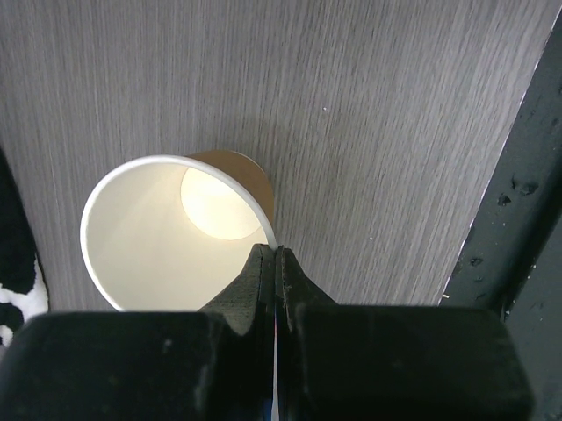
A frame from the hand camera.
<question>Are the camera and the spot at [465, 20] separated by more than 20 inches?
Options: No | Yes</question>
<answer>No</answer>
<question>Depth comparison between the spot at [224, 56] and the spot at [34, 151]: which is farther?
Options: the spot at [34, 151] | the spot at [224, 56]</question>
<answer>the spot at [34, 151]</answer>
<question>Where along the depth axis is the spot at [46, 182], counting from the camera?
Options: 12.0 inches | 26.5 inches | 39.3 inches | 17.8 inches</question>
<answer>12.0 inches</answer>
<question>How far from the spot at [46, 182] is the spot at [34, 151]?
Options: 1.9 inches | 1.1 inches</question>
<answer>1.1 inches</answer>
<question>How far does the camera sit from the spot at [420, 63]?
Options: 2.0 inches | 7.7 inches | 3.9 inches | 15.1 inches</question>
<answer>7.7 inches</answer>
